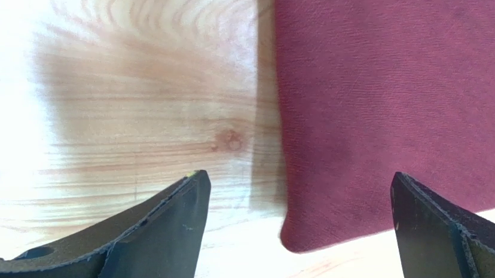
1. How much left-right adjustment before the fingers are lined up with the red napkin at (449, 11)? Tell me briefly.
Close to 7.6 cm to the right.
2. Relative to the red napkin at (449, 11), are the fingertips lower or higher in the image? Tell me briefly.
The fingertips are lower in the image.
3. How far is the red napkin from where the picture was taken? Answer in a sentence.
It's roughly 20.0 cm from the lens.
